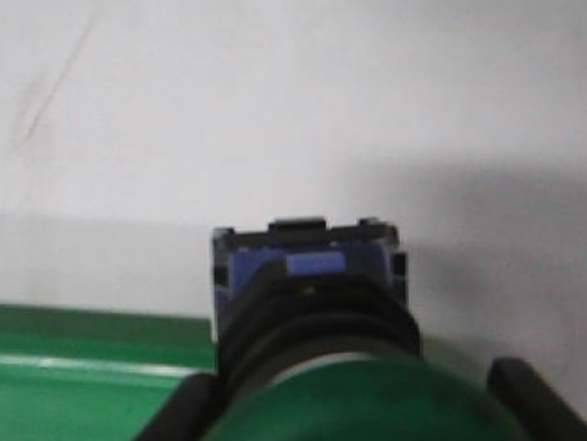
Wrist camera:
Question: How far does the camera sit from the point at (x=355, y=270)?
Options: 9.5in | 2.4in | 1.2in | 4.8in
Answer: 4.8in

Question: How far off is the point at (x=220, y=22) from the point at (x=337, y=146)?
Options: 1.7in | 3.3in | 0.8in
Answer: 1.7in

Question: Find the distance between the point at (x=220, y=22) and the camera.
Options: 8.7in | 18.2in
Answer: 8.7in

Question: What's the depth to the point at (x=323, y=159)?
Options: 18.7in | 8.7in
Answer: 8.7in

